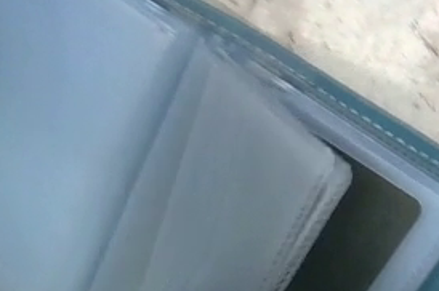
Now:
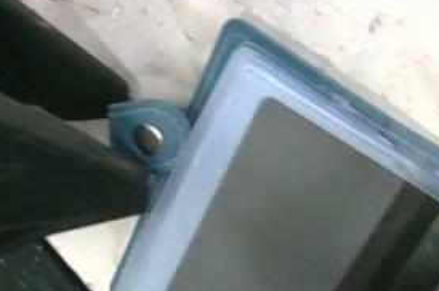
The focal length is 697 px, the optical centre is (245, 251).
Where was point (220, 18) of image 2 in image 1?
out of view
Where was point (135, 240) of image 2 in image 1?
out of view
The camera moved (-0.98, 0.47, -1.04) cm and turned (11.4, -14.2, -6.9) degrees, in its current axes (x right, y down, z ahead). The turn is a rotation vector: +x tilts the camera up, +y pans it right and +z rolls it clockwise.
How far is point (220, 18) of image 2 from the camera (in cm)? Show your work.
Same point in image 1: out of view, so can't triangulate
Depth ~ 20.8 cm
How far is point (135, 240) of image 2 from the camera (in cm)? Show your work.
Same point in image 1: out of view, so can't triangulate
Depth ~ 22.5 cm
